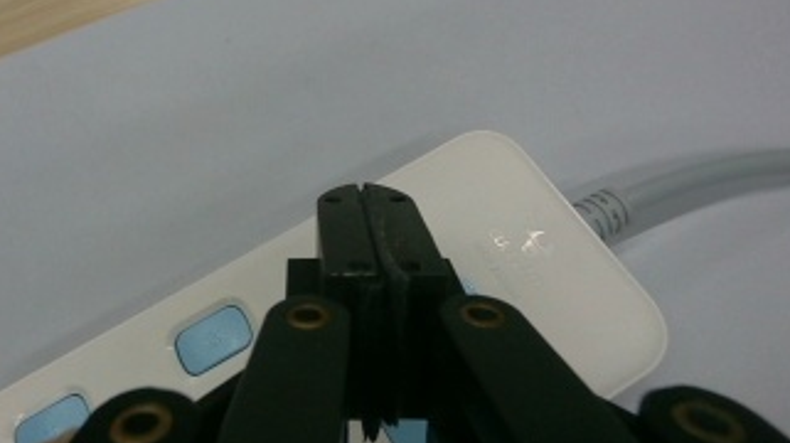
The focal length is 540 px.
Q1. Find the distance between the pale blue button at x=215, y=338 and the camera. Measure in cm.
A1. 12.7 cm

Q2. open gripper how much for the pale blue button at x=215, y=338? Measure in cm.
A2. 1.1 cm

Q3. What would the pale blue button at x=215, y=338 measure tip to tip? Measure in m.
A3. 0.018 m

